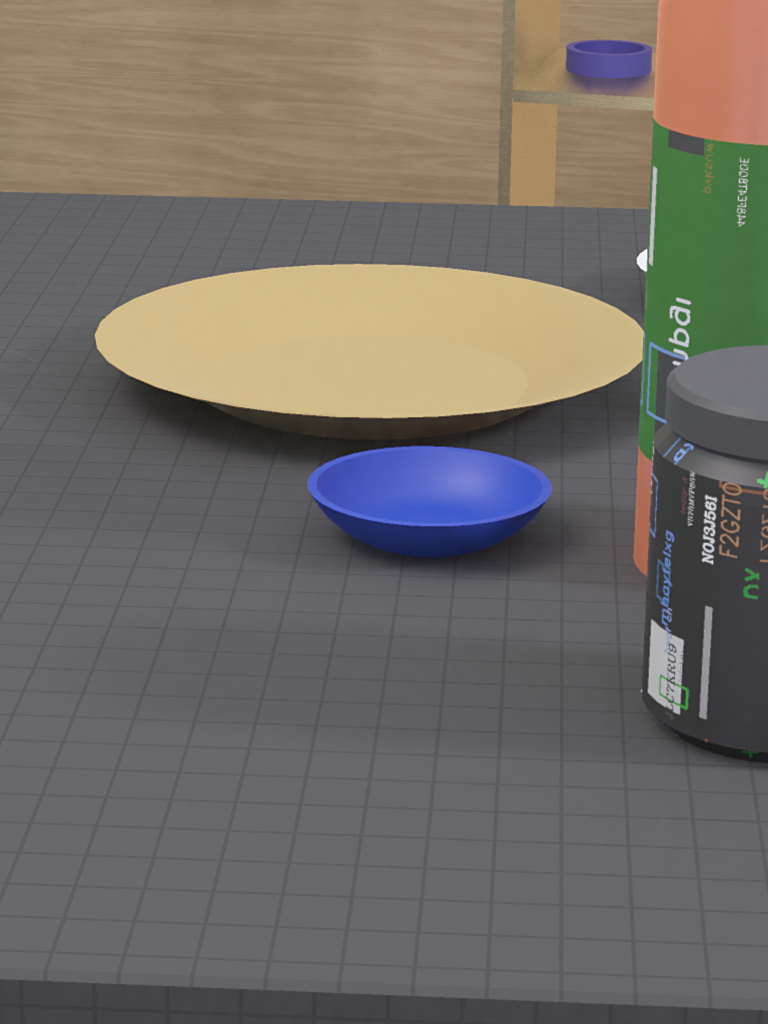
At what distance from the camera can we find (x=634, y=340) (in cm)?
113.6

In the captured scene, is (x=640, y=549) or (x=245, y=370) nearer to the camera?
(x=640, y=549)

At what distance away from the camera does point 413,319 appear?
3.968 feet

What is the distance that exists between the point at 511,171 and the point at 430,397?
190.8cm

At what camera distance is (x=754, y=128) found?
2.878ft

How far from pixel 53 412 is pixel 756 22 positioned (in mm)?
358

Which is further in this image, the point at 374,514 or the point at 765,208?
the point at 374,514

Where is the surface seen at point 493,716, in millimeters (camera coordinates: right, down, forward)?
(32, 60, 839)

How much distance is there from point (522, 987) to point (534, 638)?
223mm

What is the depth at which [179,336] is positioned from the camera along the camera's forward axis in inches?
45.95

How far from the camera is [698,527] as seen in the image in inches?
31.20

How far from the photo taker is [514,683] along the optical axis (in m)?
0.862

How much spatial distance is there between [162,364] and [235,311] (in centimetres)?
7.9

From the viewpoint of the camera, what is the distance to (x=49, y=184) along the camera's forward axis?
3.928 meters

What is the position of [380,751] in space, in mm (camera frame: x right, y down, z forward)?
(-1, 68, 815)

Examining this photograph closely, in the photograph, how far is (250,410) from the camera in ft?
3.449

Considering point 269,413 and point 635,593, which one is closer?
point 635,593
